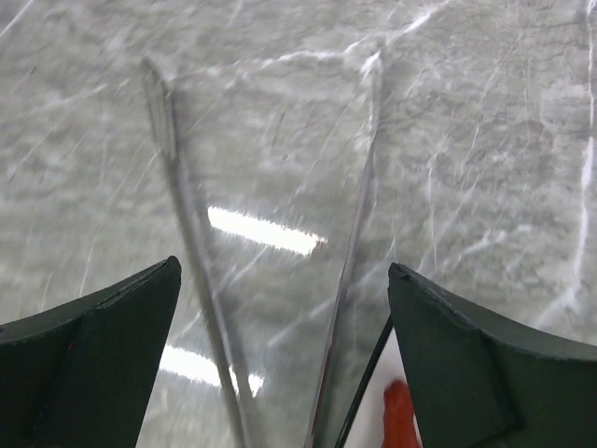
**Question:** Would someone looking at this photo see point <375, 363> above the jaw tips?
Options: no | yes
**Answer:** no

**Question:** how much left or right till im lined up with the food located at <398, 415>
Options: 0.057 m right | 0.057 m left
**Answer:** 0.057 m right

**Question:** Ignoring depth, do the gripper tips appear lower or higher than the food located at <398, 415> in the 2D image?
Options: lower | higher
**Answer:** higher

